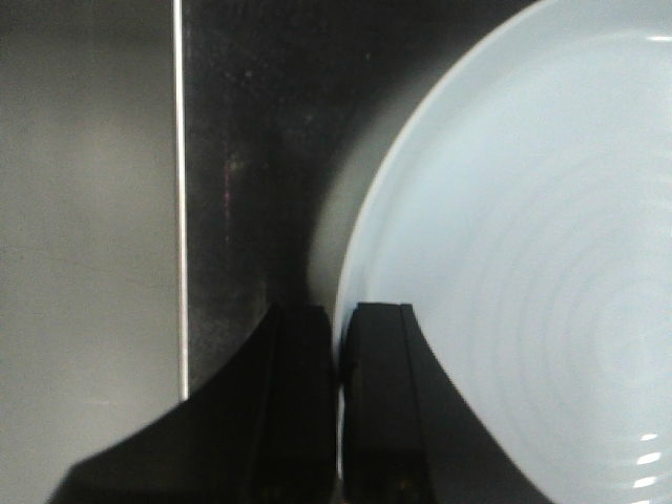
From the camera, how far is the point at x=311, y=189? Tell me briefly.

Approximately 140mm.

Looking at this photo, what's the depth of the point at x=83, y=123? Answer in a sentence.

The camera is 806mm from the point at x=83, y=123.

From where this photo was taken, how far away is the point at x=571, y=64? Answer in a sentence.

I'd estimate 139mm.

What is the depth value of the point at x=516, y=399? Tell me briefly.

Roughly 148mm from the viewpoint.

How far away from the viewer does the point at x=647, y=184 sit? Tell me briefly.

Looks like 145mm.

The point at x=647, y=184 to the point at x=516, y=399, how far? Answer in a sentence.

It comes to 70mm.

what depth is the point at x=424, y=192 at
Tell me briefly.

Estimated at 137mm.

